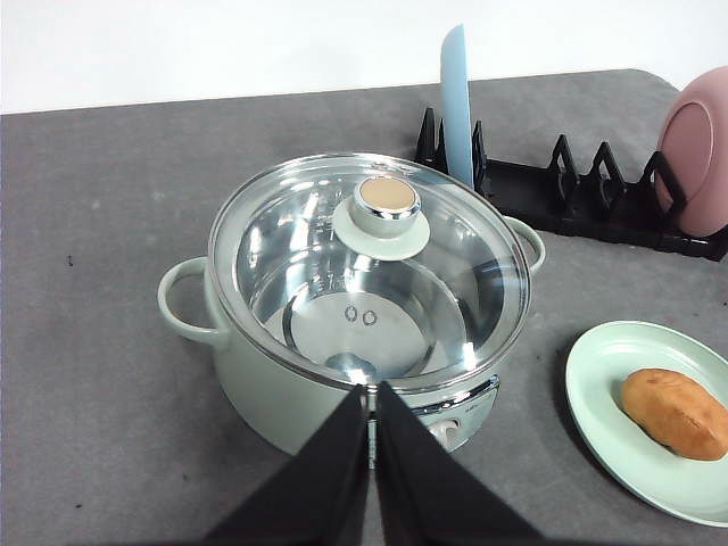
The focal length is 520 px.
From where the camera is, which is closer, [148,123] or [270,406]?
[270,406]

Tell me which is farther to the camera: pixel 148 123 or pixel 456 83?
pixel 148 123

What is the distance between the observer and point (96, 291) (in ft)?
1.65

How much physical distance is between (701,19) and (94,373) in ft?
4.15

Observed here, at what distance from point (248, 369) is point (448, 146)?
357 millimetres

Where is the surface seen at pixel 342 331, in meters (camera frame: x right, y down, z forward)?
(-0.033, 0.054, 0.469)

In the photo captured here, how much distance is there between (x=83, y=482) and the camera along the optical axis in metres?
0.38

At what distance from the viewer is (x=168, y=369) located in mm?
458

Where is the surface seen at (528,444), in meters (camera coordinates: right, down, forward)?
(0.133, 0.153, 0.461)

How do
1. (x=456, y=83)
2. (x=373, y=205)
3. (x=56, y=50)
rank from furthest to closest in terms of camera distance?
(x=56, y=50) > (x=456, y=83) > (x=373, y=205)

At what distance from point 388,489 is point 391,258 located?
0.855 ft

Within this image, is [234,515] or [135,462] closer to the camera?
[234,515]

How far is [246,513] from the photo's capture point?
0.251 ft

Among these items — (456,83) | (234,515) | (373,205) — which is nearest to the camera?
(234,515)

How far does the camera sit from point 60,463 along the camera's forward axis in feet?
1.28

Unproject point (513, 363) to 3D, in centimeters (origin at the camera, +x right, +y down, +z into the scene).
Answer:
(13.6, 9.2, 52.0)

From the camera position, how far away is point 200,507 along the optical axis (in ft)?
1.26

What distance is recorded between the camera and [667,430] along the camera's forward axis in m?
0.46

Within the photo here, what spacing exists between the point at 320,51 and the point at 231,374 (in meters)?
0.57

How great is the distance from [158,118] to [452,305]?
493 mm

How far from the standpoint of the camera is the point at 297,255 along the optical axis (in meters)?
0.47

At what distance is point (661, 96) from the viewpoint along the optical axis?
102.2cm

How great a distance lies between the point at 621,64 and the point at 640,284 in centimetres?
66.5
